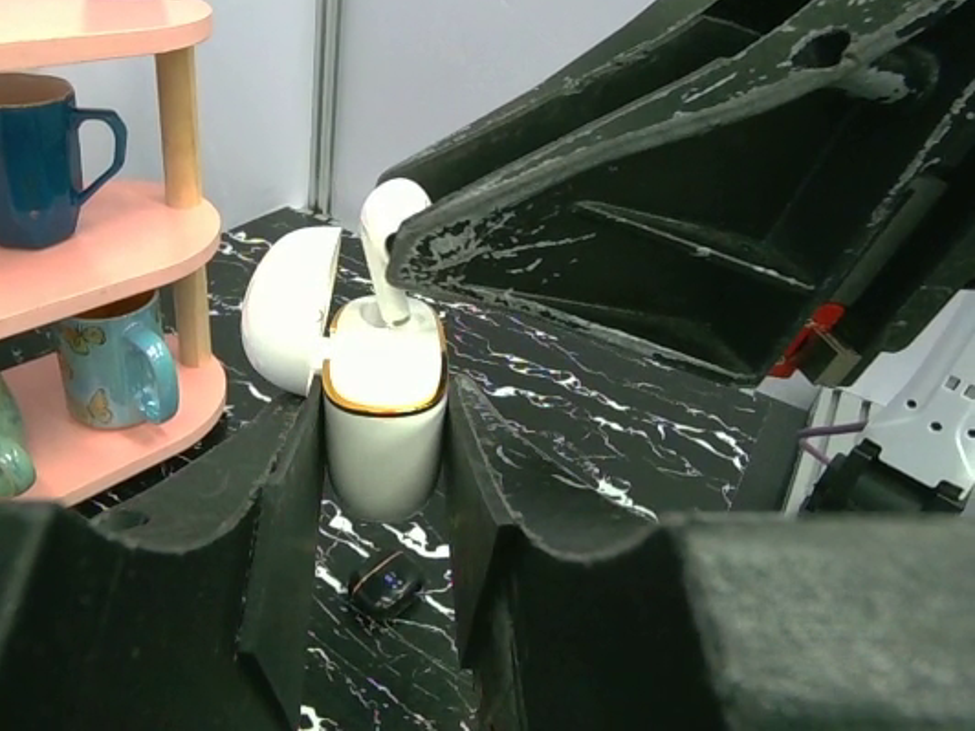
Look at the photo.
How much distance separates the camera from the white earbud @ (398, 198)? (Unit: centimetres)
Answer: 13.9cm
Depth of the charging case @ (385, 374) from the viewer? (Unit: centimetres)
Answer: 12.4cm
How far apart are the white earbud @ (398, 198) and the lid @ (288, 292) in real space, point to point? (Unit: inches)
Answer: 1.2in
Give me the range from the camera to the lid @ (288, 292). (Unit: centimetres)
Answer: 12.4cm
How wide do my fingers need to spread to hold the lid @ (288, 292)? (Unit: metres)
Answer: 0.014m
